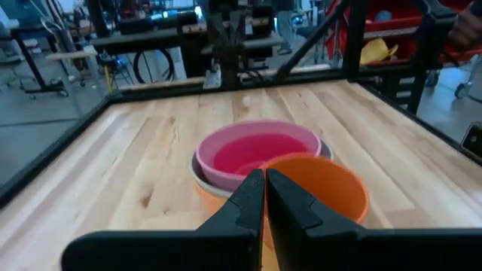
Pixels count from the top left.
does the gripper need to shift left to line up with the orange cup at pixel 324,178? no
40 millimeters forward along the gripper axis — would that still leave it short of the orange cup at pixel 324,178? yes
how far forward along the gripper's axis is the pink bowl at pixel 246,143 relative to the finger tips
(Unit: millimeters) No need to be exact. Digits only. 241
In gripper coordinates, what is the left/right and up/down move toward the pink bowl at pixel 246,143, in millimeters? left: 6, down: 76
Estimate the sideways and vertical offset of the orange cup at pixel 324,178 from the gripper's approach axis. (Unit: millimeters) right: 54, down: 40
